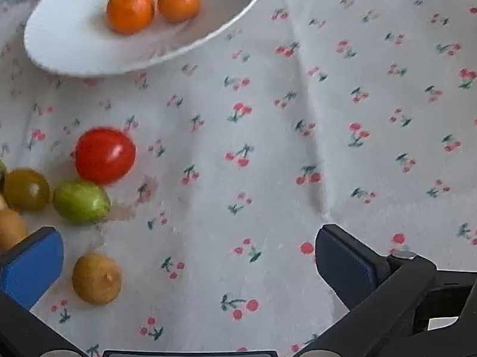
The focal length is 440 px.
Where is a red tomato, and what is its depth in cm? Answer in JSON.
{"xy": [103, 150], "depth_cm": 26.2}
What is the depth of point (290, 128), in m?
0.266
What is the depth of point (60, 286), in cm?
22.9
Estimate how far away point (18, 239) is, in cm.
24.3
